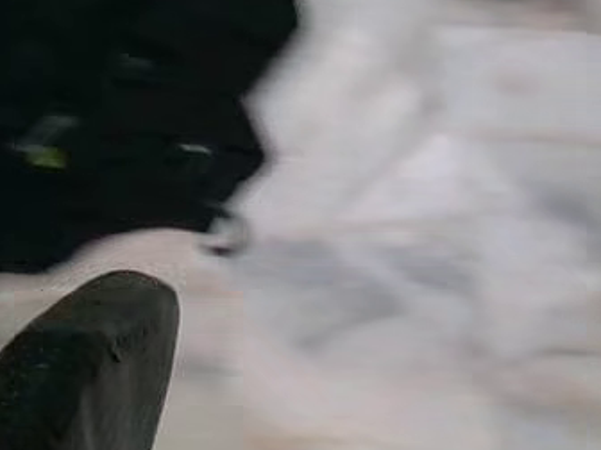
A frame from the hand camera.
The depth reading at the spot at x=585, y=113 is 75.1 cm.
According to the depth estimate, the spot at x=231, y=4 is 75.4 cm from the camera.
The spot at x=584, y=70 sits 75.8 cm from the camera.
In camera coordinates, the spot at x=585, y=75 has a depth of 75.7 cm.
